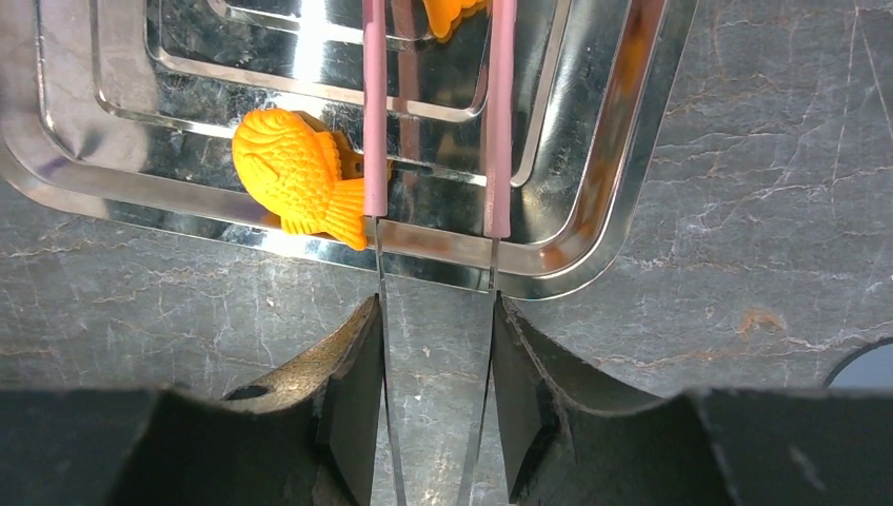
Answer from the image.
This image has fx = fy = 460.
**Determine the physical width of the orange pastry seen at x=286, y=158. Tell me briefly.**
Somewhere near 1.3 inches.

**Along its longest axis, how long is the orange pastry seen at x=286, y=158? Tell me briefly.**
Roughly 2.5 inches.

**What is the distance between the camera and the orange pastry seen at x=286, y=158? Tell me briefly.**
6.5 inches.

